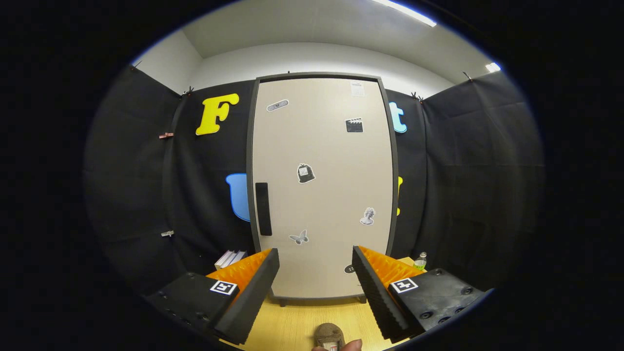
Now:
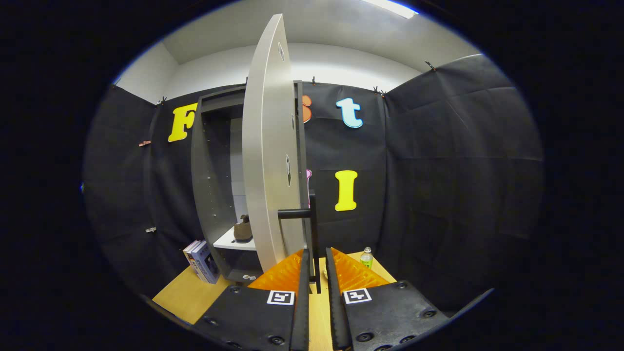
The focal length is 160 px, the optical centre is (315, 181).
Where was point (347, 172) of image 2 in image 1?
hidden
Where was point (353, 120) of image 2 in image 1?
[399, 125]
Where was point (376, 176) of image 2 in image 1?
[417, 182]
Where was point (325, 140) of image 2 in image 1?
hidden
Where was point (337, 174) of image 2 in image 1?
hidden
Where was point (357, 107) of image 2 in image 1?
[400, 112]
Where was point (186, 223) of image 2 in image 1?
[212, 227]
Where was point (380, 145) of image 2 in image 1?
[421, 151]
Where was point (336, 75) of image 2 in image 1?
hidden
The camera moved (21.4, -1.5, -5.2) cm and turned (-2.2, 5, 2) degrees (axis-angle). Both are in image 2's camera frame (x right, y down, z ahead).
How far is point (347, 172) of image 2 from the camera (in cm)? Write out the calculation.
In image 1: hidden, so can't triangulate
Depth by eye ≈ 106.1 cm
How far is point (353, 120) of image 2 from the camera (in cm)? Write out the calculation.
In image 1: (399, 125)
Lens distortion: too large to triangulate
Depth by eye ≈ 102.7 cm
